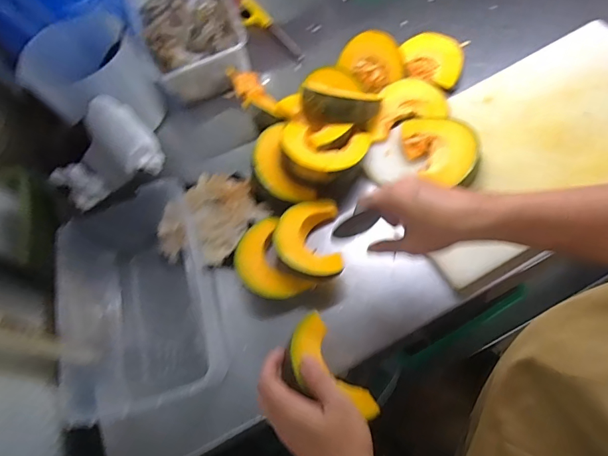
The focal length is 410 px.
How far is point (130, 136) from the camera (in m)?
0.53
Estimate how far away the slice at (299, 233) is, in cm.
51.4
